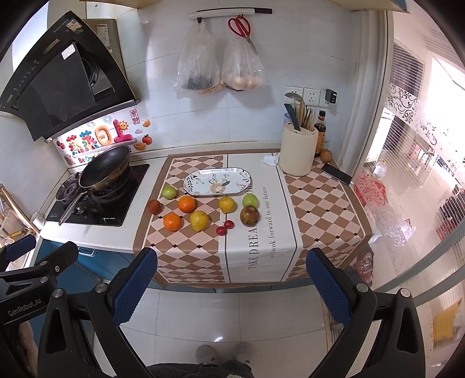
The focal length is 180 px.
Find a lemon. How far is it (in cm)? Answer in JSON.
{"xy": [199, 219], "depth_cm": 56.7}
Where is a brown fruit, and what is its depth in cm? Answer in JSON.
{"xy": [249, 217], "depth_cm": 56.7}
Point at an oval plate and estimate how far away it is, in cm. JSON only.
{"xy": [221, 181], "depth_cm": 74.8}
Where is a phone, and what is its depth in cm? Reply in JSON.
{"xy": [330, 169], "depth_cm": 76.6}
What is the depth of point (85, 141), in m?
0.81
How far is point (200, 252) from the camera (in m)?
0.54
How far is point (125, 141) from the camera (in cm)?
85.6
